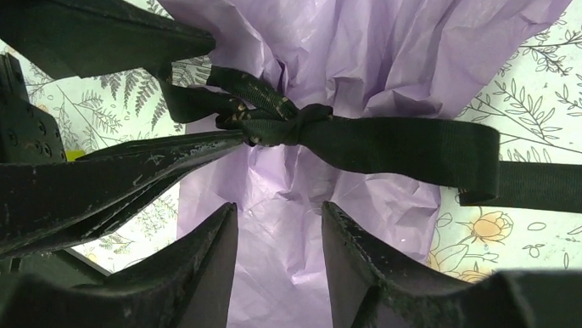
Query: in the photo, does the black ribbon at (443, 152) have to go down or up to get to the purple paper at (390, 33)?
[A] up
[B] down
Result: [A]
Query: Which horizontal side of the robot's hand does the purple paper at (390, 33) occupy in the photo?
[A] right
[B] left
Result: [A]
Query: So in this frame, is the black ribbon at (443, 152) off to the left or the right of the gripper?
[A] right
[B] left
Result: [A]
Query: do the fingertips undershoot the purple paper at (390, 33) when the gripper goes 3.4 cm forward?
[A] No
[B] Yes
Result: [B]
